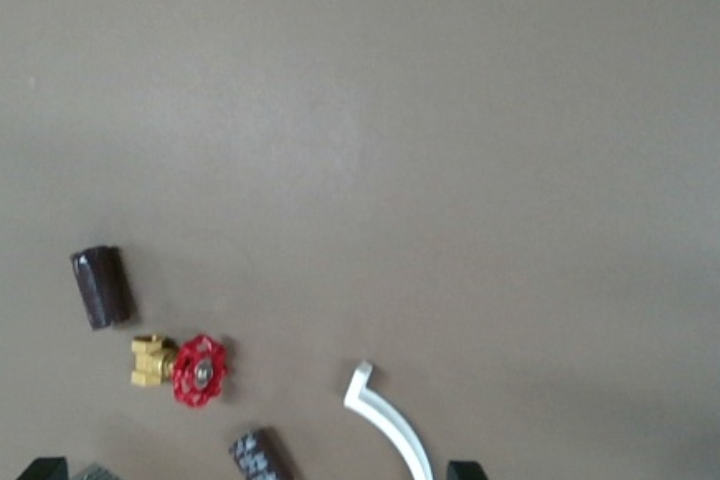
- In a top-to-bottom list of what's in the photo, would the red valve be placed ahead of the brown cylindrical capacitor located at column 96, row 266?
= no
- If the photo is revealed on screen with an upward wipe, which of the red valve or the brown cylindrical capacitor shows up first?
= the red valve
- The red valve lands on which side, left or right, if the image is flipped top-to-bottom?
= left
